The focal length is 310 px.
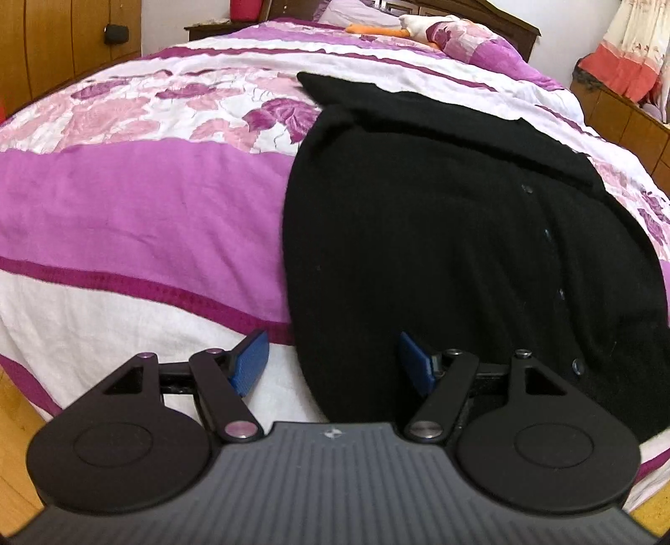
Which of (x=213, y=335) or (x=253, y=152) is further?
(x=253, y=152)

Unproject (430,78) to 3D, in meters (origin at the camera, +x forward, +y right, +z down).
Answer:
(0.493, 0.178, -0.346)

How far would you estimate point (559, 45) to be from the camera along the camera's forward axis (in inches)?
59.40

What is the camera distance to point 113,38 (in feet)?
4.362

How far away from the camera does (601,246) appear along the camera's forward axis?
0.214 meters

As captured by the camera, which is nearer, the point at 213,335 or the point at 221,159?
the point at 213,335

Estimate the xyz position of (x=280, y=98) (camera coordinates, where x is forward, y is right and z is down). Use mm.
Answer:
(300, -59, -177)

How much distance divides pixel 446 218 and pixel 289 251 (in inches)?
4.09

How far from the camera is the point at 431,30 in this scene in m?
1.136

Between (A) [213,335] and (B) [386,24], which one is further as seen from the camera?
(B) [386,24]

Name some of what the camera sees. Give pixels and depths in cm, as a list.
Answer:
- black buttoned garment [440,218]: 19.4 cm
- plush toy [402,30]: 129.9 cm

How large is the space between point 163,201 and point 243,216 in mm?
59

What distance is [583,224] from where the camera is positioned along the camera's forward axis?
0.227 m

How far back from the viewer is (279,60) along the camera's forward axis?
0.424m

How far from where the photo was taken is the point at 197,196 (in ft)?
0.615

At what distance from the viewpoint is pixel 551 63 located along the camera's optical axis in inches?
64.78

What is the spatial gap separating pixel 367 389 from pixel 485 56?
4.309 feet

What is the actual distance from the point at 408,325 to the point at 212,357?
0.318ft
